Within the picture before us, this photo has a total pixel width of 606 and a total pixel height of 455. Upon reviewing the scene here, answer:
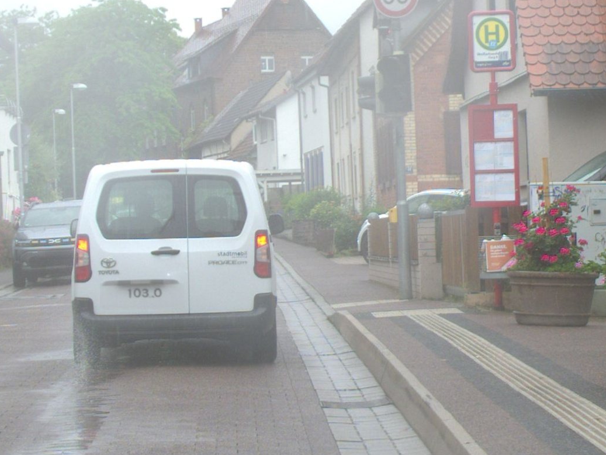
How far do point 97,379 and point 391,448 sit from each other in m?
4.76

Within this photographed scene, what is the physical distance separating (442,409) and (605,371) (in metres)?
1.79

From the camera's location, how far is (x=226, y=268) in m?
16.6

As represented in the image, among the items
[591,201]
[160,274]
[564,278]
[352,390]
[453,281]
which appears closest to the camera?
[352,390]

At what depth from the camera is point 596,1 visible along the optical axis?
25.8m

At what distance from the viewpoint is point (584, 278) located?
17.8 m

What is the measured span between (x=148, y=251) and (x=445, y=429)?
17.9ft

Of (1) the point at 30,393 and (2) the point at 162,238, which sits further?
(2) the point at 162,238

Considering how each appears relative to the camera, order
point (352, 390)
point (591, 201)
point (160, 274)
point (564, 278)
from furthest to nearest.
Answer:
1. point (591, 201)
2. point (564, 278)
3. point (160, 274)
4. point (352, 390)

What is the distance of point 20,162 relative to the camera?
63.5 m

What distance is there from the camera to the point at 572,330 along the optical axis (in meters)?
17.4

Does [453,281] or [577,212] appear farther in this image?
[453,281]

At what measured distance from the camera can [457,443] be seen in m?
11.0

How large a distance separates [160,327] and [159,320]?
6 cm

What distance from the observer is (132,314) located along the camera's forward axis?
54.6ft

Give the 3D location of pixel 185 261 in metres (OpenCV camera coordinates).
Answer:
(-0.98, 0.28, 16.61)

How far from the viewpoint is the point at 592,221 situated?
20.8 m

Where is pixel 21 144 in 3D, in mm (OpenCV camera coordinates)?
(-8953, -2617, 63745)

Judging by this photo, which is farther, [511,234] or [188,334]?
[511,234]

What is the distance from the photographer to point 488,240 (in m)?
21.2

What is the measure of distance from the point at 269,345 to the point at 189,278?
1.06 metres

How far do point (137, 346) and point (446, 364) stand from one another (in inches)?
132

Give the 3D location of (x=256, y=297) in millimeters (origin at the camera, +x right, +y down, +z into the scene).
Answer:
(-386, 582, 16649)
